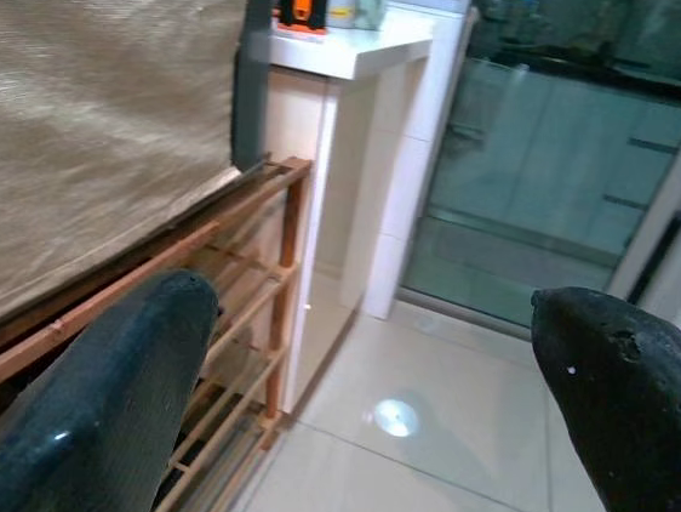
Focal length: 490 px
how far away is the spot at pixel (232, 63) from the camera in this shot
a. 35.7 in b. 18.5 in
b
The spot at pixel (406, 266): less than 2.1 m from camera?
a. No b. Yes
b
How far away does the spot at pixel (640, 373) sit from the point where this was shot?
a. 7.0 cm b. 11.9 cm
a
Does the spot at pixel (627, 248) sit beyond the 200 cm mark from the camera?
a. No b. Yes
a
